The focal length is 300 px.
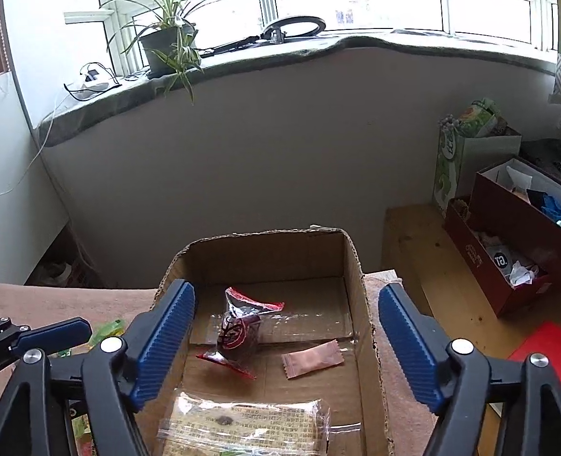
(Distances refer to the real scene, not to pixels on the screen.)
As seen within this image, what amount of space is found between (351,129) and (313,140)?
9.4 centimetres

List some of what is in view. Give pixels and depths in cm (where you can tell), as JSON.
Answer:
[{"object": "potted plant", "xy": [170, 38], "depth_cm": 55.2}, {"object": "dark red twisted candy packet", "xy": [239, 329], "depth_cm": 23.1}, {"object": "shallow cardboard box", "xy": [361, 289], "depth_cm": 22.0}, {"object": "small pink sachet", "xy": [311, 364], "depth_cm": 23.0}, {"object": "green paper bag", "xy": [464, 163], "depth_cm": 57.5}, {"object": "red sheet", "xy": [555, 353]}]

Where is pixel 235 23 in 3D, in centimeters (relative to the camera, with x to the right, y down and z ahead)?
(-21.0, -91.9, 110.9)

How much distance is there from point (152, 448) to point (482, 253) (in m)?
0.621

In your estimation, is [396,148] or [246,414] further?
[396,148]

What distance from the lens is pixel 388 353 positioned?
0.747 feet

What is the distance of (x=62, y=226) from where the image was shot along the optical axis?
76.1 centimetres

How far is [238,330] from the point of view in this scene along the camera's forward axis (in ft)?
0.759

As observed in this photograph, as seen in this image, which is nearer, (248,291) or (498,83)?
(248,291)

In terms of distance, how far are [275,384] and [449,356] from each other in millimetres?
187

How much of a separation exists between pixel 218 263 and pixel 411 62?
58.9 cm

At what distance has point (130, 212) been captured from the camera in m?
0.770

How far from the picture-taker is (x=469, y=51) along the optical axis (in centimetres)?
51.1

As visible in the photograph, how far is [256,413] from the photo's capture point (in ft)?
0.572

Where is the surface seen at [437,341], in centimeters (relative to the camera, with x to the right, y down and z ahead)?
(4.7, 3.5, 7.6)

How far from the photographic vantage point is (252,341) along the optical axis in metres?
0.237

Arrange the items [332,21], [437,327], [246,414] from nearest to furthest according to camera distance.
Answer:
[437,327] < [246,414] < [332,21]

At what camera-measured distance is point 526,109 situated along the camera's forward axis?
57.9cm
